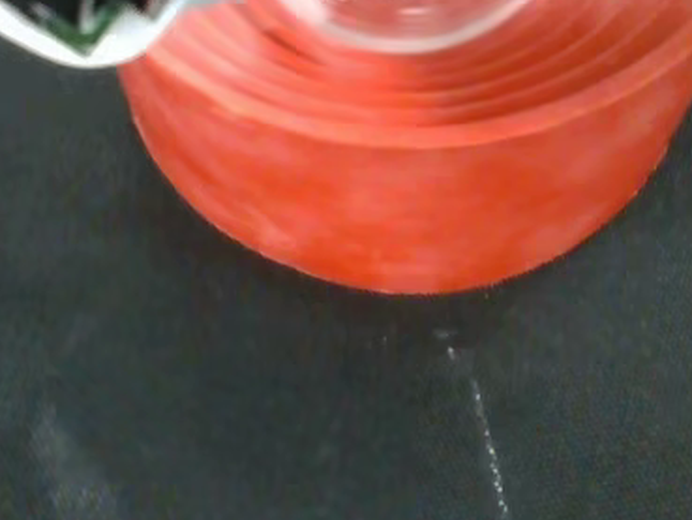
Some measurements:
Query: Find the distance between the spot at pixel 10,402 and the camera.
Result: The spot at pixel 10,402 sits about 16.7 cm away.
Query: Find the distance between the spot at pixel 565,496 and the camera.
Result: The spot at pixel 565,496 sits about 16.1 cm away.
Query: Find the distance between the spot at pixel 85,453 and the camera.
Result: The spot at pixel 85,453 sits about 16.4 cm away.
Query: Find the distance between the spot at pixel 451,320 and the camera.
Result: The spot at pixel 451,320 sits about 17.0 cm away.
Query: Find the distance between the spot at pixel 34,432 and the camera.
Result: The spot at pixel 34,432 sits about 16.5 cm away.
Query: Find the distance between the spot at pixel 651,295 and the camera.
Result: The spot at pixel 651,295 sits about 17.1 cm away.
